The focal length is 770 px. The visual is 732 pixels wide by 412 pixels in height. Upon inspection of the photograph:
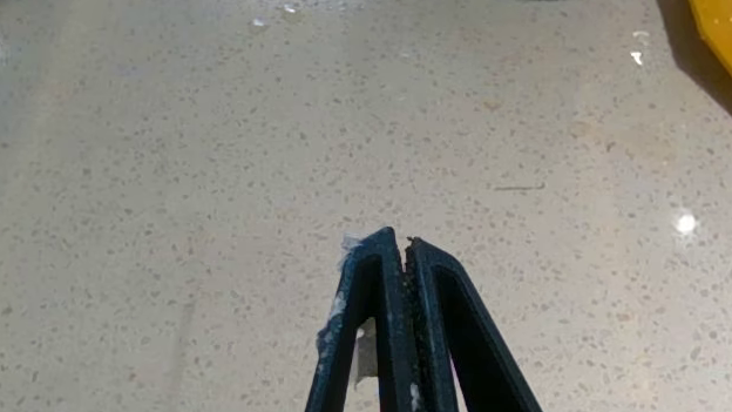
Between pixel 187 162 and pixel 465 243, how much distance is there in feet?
0.493

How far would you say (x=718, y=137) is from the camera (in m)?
0.419

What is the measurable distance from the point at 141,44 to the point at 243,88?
0.245 ft

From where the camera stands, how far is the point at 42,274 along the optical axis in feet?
1.164

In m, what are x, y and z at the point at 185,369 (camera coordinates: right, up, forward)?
(-0.079, -0.071, 0.325)

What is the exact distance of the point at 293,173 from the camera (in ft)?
1.306

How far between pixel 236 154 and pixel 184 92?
0.058 metres

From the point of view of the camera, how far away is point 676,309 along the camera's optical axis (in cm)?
35.1

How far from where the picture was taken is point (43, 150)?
40.4 cm

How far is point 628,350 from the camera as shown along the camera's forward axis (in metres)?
0.337

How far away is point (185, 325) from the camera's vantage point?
0.339 m

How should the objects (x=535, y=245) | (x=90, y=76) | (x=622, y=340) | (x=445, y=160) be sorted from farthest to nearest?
(x=90, y=76)
(x=445, y=160)
(x=535, y=245)
(x=622, y=340)

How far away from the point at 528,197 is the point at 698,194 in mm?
86

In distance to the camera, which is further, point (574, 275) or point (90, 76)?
point (90, 76)

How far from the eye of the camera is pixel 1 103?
42.6 cm

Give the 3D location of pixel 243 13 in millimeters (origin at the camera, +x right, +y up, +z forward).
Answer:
(-76, 117, 480)

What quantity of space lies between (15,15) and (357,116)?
227 millimetres

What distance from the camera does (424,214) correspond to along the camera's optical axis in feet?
1.259

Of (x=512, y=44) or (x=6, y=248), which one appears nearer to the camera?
(x=6, y=248)

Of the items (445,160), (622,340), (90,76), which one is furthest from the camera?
(90,76)

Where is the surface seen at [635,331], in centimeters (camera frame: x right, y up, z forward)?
(12.0, -5.7, 34.3)

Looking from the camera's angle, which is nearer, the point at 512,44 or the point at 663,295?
the point at 663,295

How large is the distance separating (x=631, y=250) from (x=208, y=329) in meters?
0.204
